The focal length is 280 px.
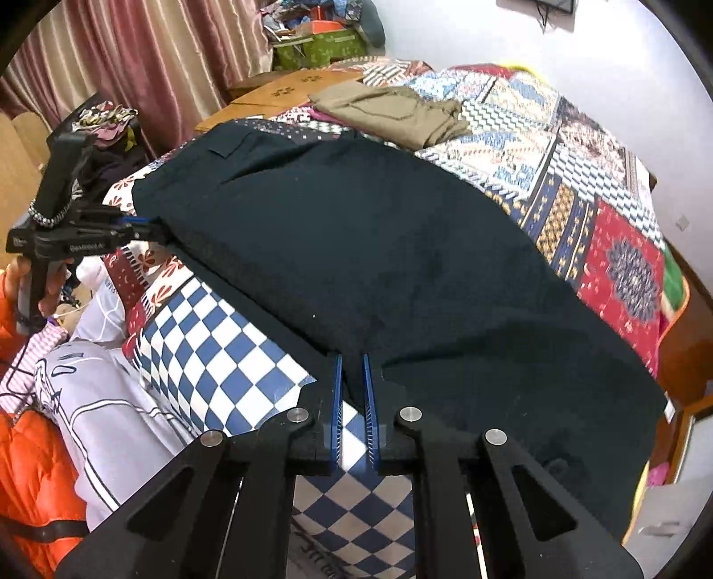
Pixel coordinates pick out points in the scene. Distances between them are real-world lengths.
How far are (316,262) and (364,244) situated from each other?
36mm

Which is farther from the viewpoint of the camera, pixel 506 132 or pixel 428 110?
pixel 428 110

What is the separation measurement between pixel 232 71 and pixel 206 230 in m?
1.78

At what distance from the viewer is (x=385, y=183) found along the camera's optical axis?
23.1cm

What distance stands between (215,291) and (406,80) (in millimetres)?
782

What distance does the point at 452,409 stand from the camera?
0.397ft

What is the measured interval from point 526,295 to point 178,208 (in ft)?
1.09

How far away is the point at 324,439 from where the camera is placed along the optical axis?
6.9cm

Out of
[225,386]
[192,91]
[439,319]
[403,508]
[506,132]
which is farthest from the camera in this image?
[192,91]

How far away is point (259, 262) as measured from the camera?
0.17 meters

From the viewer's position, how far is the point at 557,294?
0.565 ft

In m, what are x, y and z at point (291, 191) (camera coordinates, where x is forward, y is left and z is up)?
(0.223, 0.049, 0.090)

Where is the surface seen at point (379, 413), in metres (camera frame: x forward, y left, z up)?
(0.079, -0.010, -0.036)

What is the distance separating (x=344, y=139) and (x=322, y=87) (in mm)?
611

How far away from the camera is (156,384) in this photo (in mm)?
161

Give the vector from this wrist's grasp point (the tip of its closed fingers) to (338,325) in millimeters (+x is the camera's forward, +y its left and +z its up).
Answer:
(17, 6, 21)

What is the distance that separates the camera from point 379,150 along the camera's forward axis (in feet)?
0.87

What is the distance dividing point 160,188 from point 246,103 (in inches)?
25.38

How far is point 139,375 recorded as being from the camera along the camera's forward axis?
0.19m

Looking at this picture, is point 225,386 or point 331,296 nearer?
point 225,386

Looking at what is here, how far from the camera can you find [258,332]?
0.464 ft

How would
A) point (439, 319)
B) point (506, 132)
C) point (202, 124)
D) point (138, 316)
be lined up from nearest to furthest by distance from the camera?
point (439, 319), point (138, 316), point (506, 132), point (202, 124)

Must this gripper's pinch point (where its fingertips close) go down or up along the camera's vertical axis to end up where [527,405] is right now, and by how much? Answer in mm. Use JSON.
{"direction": "down", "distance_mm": 26}

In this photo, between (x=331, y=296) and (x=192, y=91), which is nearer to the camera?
(x=331, y=296)

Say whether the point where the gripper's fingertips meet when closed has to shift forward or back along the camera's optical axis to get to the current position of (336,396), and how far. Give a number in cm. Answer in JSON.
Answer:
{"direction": "back", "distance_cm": 4.2}

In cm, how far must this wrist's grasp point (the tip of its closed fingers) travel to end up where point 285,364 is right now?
3.1

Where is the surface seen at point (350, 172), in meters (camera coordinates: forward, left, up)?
(0.248, -0.003, 0.119)
